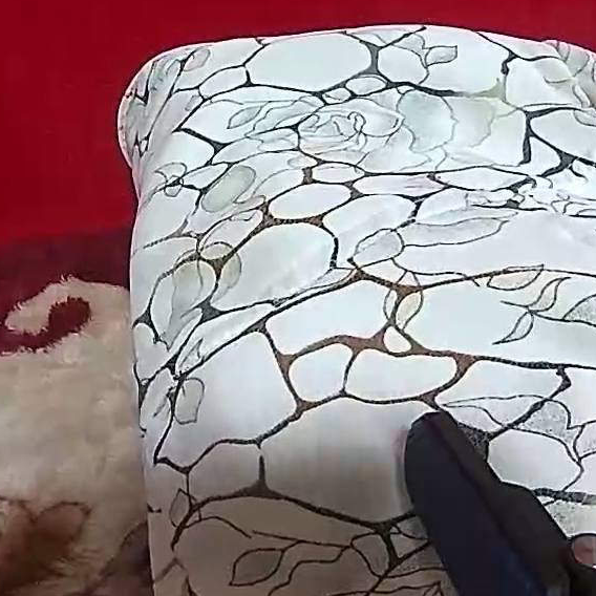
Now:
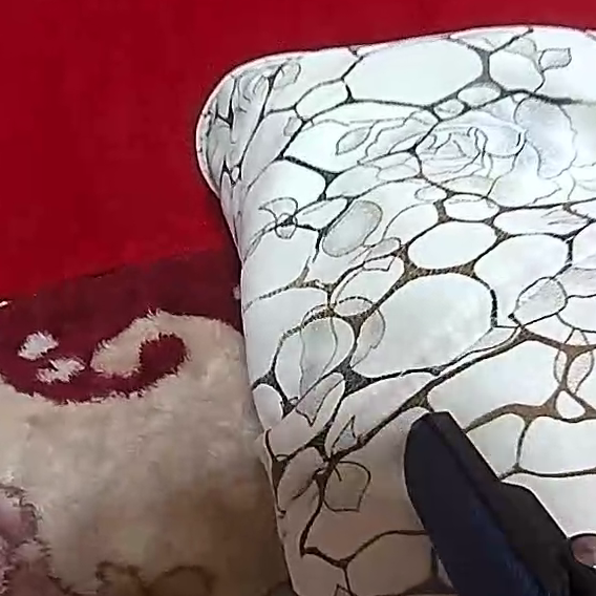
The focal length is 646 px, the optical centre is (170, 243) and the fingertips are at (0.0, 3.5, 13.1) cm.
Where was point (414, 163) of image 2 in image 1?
[295, 138]
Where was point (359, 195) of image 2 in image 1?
[239, 161]
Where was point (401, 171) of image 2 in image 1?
[281, 144]
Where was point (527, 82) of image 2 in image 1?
[412, 75]
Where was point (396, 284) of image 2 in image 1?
[253, 232]
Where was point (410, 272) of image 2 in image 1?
[267, 221]
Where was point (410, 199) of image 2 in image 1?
[283, 166]
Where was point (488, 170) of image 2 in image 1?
[361, 146]
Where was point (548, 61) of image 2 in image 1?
[434, 57]
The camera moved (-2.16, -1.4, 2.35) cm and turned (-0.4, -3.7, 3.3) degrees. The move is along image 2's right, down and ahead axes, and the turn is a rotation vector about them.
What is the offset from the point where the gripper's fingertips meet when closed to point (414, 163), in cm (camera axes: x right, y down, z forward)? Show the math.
Same point in image 1: (295, 138)
Lens distortion: too large to triangulate
Estimated depth: about 17.6 cm
Right of the camera: about 7.1 cm
Down from the camera: about -2.3 cm
From the fingertips = (right, down, depth) - fingertips = (7.1, -2.3, 17.6) - (0.0, 3.5, 13.1) = (7.1, -5.8, 4.5) cm
Between the fingers? no
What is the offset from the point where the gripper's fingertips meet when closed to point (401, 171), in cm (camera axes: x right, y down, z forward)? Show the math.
Same point in image 1: (281, 144)
Lens distortion: too large to triangulate
Estimated depth: about 17.6 cm
Right of the camera: about 6.6 cm
Down from the camera: about -2.1 cm
From the fingertips = (right, down, depth) - fingertips = (6.6, -2.1, 17.6) - (0.0, 3.5, 13.1) = (6.6, -5.6, 4.5) cm
Between the fingers? no
